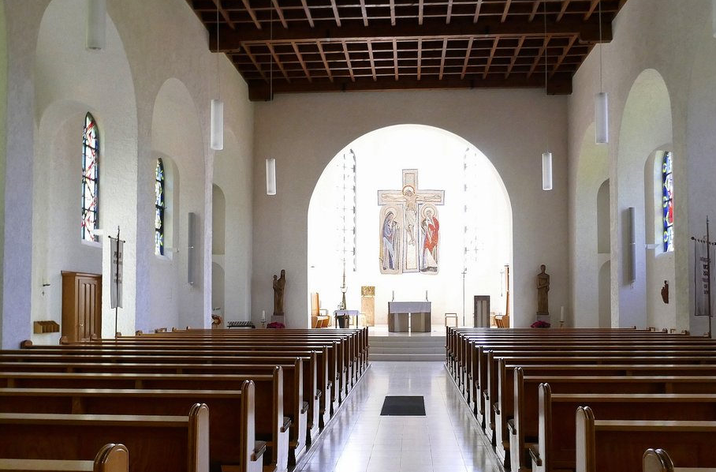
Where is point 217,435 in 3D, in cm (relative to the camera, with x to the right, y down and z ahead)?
(-66, 94, 336)

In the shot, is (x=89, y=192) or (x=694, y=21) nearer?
(x=694, y=21)

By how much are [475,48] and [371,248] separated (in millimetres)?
10059

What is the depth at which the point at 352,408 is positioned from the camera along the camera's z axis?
7.48m

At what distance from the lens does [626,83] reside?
10.9 meters

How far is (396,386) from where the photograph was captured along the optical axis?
946cm

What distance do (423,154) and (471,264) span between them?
153 inches

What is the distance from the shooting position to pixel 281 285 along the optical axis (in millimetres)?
15339

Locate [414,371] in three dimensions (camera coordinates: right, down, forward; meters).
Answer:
(0.92, 2.20, 11.62)

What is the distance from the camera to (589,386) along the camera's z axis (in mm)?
3767

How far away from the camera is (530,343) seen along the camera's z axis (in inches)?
280

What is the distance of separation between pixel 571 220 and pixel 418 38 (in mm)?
5270

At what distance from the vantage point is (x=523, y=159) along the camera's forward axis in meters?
15.2

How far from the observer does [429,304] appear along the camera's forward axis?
17.3 metres

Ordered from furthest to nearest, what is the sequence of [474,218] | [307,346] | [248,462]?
[474,218]
[307,346]
[248,462]

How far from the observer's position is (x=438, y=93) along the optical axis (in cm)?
1536

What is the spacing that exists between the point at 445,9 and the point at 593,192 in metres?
5.18

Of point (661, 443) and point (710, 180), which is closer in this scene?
point (661, 443)

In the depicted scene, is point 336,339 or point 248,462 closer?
point 248,462

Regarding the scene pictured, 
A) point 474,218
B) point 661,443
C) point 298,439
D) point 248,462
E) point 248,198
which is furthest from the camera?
point 474,218

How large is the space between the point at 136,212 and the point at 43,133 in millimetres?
2422

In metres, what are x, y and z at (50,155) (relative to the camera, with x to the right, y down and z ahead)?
(-4.47, -1.17, 10.61)

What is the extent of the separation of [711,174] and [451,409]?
4.31 m
